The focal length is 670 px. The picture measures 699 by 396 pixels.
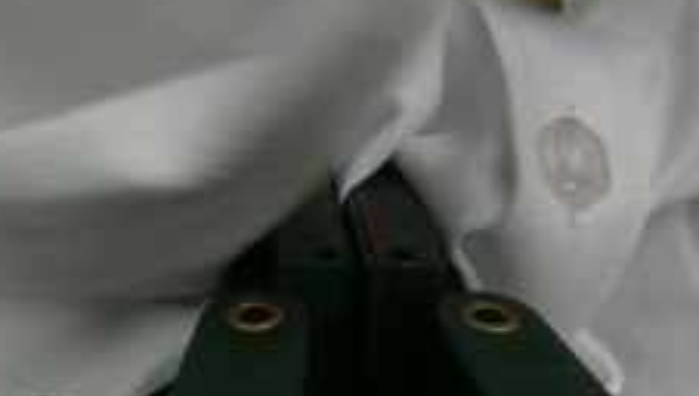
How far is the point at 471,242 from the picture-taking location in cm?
9.9

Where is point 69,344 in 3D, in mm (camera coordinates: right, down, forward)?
(-45, 24, 104)

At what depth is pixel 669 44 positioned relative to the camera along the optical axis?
0.351 ft

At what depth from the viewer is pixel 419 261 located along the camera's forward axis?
0.257 feet

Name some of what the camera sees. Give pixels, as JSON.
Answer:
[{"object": "clear round plastic button", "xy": [573, 153]}, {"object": "shirt", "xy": [75, 119]}]

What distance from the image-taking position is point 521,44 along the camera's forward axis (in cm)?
9.8

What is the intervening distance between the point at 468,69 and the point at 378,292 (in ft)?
0.126

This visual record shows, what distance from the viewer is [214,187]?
89mm

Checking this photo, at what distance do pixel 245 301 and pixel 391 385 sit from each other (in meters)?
0.021

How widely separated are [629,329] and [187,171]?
3.88 inches

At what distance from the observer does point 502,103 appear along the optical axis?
3.80 inches

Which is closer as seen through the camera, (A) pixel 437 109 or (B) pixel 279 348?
(B) pixel 279 348

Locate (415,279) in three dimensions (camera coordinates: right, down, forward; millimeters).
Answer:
(7, 9, 78)

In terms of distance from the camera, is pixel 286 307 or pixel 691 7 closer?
pixel 286 307

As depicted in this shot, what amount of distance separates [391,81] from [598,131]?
31 millimetres

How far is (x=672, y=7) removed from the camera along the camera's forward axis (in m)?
0.105

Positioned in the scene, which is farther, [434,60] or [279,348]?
[434,60]

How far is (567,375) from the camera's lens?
0.213 feet
